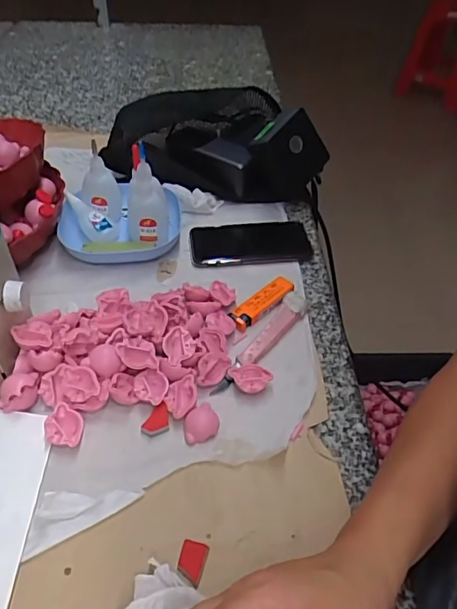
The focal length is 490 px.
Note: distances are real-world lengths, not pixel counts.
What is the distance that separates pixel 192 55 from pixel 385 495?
100.3 centimetres

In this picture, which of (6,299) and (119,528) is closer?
(119,528)

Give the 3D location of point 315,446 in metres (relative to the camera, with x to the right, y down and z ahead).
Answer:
(0.070, 0.115, 0.394)

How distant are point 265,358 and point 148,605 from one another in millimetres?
220

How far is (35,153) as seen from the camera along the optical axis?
512 millimetres

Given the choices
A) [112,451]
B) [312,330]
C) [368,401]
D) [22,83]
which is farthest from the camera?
[368,401]

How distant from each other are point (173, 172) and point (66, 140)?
0.814 feet

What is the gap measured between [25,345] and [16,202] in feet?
0.664

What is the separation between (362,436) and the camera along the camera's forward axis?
40.1 centimetres

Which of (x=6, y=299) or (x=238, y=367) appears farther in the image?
(x=238, y=367)

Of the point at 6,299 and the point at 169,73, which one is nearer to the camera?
the point at 6,299

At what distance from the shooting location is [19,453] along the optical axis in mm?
377

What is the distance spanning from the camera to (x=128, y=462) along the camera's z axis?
1.242ft

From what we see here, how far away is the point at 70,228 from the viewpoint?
0.578 metres

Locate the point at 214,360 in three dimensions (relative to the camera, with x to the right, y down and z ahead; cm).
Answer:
(-1.2, 4.9, 42.8)

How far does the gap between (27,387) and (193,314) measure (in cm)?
15.8

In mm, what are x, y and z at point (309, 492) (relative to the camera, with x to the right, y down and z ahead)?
(61, 141, 367)

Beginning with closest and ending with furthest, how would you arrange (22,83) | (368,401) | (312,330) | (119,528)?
(119,528), (312,330), (22,83), (368,401)

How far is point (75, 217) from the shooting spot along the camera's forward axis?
22.78 inches

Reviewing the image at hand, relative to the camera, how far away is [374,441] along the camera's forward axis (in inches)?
44.17

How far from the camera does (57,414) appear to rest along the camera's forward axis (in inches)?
15.46

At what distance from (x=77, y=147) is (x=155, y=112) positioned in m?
0.144

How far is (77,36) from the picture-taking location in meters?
1.219
